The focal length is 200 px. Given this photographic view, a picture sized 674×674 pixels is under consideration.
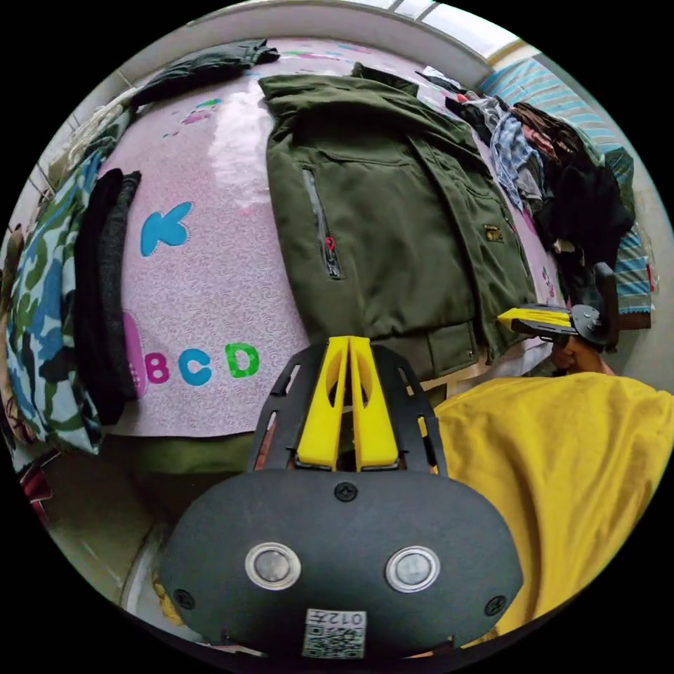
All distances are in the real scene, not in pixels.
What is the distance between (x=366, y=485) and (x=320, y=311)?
0.547 feet

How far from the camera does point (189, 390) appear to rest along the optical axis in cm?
18.4

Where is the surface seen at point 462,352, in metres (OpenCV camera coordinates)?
(0.177, 0.014, 0.249)

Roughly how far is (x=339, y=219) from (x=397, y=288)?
0.365 feet

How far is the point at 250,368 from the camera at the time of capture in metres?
0.20

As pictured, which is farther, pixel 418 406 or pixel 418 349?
pixel 418 349

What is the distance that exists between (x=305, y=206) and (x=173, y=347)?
0.729ft

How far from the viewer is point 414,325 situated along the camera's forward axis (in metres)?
0.23

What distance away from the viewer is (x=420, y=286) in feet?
0.76

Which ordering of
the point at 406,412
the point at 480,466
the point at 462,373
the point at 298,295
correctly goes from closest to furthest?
the point at 406,412
the point at 480,466
the point at 298,295
the point at 462,373

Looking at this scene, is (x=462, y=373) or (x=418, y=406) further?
(x=462, y=373)

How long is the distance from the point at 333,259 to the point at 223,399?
199 mm

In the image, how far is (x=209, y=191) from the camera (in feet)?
0.61

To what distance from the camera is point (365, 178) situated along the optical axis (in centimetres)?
21.8

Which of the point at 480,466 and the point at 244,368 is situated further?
the point at 244,368

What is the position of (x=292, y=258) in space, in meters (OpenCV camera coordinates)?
(-0.048, -0.087, 0.190)

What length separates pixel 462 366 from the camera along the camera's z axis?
0.25m

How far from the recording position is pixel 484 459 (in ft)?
0.40

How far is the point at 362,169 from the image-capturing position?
217mm

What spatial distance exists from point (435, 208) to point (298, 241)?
230mm

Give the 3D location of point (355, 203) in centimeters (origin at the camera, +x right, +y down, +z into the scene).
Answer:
(2.2, -18.1, 21.8)

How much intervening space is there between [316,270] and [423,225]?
18.0 centimetres

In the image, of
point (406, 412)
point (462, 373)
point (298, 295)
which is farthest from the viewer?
point (462, 373)
